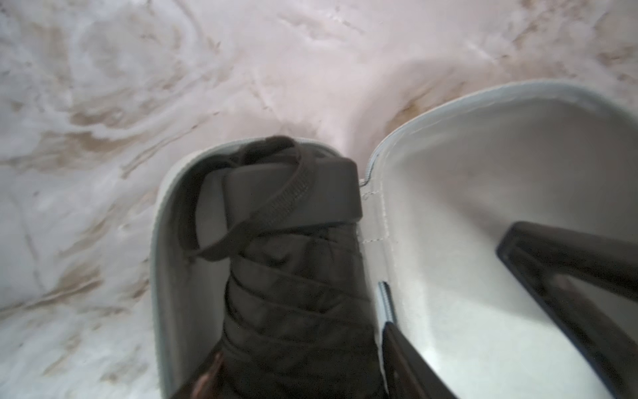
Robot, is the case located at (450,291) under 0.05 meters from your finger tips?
No

